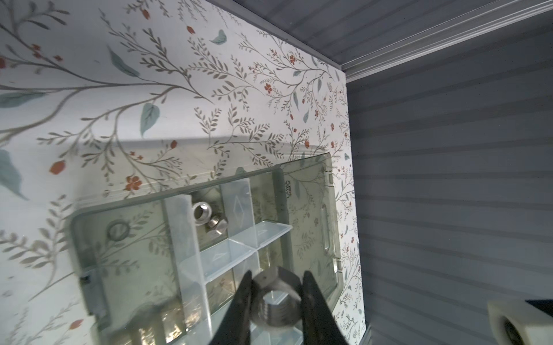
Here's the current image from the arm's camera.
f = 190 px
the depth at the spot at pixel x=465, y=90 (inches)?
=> approx. 16.2 in
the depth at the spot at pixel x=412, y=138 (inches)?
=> approx. 19.0 in
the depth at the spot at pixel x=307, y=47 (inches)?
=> approx. 16.2 in
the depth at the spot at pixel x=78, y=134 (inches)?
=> approx. 6.0 in
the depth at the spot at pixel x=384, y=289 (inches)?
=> approx. 22.5 in
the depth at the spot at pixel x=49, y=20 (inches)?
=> approx. 5.6 in
